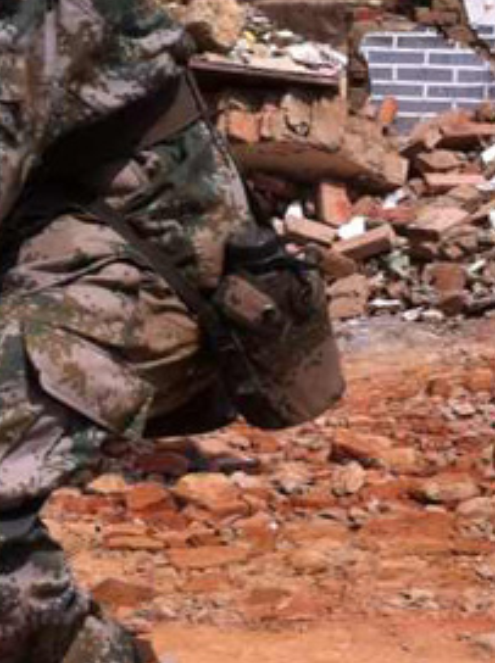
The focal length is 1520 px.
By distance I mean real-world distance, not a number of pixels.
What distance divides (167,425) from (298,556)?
4.61ft

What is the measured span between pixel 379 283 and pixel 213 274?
5.01 meters

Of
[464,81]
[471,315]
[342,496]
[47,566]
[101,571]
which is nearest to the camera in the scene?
[47,566]

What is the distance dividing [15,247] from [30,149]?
0.28m

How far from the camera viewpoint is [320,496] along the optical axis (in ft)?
14.4

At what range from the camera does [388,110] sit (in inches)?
339

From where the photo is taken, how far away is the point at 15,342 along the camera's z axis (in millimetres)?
2045

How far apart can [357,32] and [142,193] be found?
6891mm

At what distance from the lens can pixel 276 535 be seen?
4.05 metres

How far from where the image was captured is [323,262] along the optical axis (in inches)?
282

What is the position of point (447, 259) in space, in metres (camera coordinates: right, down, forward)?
(0.94, -0.34, 7.29)

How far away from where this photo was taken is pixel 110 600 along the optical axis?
343cm

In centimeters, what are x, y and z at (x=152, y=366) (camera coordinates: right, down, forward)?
(-14, 5, 223)

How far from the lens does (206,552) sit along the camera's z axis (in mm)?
3847

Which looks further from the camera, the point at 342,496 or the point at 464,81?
the point at 464,81

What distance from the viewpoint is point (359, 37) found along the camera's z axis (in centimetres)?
888

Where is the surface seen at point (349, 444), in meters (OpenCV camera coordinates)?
(0.31, 0.34, 4.71)

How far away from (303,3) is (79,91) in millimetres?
7461

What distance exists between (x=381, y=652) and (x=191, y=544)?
38.2 inches

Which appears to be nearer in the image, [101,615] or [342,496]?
[101,615]

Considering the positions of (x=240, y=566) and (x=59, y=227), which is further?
(x=240, y=566)

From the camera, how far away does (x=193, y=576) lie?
3.67m

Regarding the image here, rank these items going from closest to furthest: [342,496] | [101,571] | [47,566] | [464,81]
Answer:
[47,566]
[101,571]
[342,496]
[464,81]
